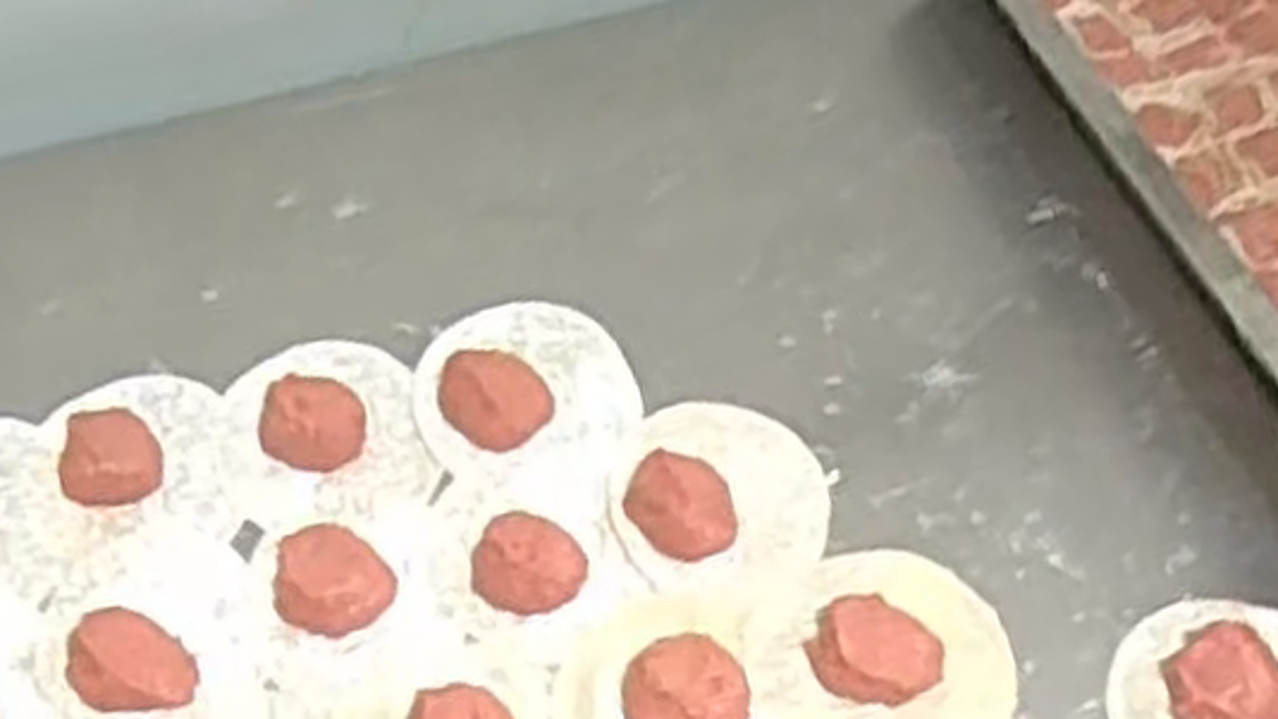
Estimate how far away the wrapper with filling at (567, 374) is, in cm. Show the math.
Edges: (413, 391), (641, 391)
Real size ≈ 8.0 cm
Apparent size = 641 - 413 = 228 px
Focal length ≈ 1800 px
Depth = focal length × real size / apparent size = 1800 × 8.0 / 228 = 63.2 cm
